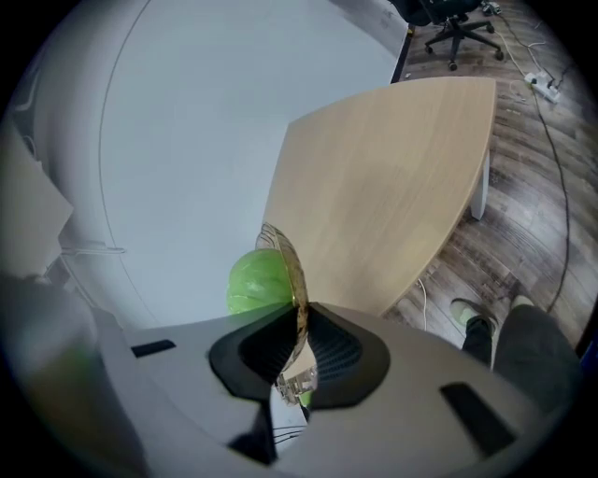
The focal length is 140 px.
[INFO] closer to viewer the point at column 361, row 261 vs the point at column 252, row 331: the point at column 252, row 331
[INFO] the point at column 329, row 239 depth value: 0.328 m
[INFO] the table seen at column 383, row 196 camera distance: 0.207 m
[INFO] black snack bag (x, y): black snack bag not visible
